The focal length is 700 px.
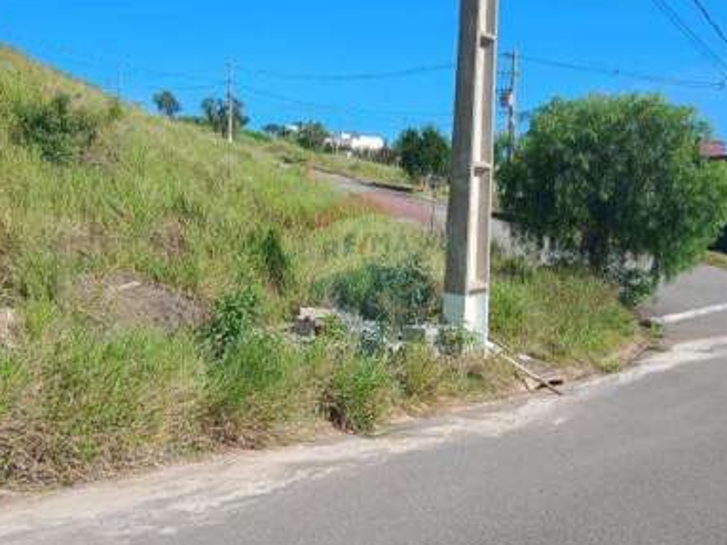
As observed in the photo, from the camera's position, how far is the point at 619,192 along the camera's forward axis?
11851mm

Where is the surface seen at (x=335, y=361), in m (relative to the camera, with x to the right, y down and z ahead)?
(-0.24, 0.76, 5.96)

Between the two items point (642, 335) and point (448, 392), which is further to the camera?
point (642, 335)

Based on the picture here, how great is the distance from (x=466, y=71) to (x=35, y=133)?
19.4 ft

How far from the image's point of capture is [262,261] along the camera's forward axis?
8.34m

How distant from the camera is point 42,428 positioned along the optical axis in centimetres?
410

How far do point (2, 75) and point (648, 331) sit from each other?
1189cm

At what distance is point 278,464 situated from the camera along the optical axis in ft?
15.3

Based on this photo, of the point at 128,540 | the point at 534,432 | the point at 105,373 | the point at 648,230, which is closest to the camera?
the point at 128,540

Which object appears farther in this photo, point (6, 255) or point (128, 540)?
point (6, 255)

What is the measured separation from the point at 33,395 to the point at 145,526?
1119mm

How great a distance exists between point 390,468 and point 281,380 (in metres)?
1.11

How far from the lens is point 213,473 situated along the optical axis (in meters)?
4.41

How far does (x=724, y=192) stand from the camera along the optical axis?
11726mm

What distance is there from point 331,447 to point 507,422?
1851mm

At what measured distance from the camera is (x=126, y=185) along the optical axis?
354 inches

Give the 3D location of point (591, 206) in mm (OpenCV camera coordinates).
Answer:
(3979, -1156, 12137)

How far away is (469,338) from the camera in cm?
768

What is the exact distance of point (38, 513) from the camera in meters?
3.66

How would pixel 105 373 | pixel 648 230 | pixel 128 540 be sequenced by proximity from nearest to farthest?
pixel 128 540 → pixel 105 373 → pixel 648 230

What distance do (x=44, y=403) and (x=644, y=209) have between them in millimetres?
10125

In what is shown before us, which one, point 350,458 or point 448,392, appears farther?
point 448,392

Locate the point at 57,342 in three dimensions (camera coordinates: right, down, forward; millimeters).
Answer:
(-2015, 465, 4640)
